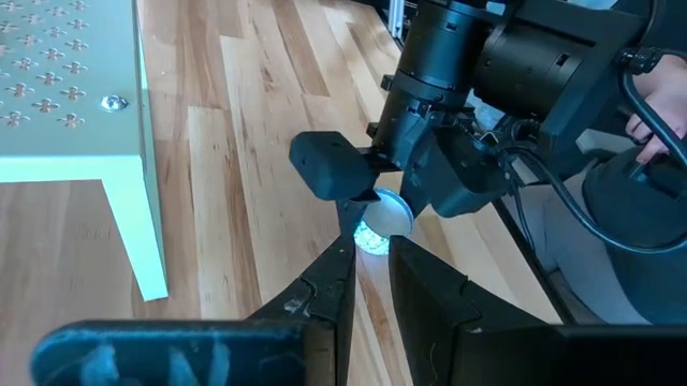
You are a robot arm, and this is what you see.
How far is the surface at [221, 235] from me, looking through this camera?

The depth is 289 millimeters.

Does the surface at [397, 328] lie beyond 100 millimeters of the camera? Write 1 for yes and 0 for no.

1

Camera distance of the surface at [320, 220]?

335 millimeters.

